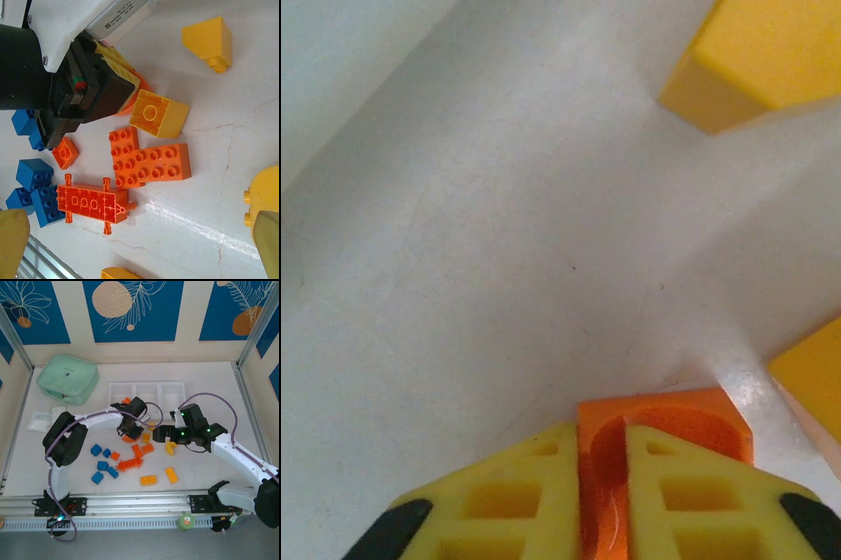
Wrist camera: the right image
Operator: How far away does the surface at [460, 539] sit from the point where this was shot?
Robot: Looks like 5.9 cm.
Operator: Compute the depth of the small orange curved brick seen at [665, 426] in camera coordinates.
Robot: Depth: 8.7 cm.
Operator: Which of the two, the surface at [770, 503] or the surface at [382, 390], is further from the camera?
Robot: The surface at [382, 390] is further away.
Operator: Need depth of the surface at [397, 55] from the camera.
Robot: Close to 8.5 cm.
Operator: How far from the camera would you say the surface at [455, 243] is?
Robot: Roughly 9.2 cm from the viewpoint.
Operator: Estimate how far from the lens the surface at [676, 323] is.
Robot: Its depth is about 9.3 cm.
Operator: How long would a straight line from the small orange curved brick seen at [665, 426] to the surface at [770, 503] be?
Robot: 2.9 cm or so.
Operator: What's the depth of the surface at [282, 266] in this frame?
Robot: 9.5 cm from the camera.
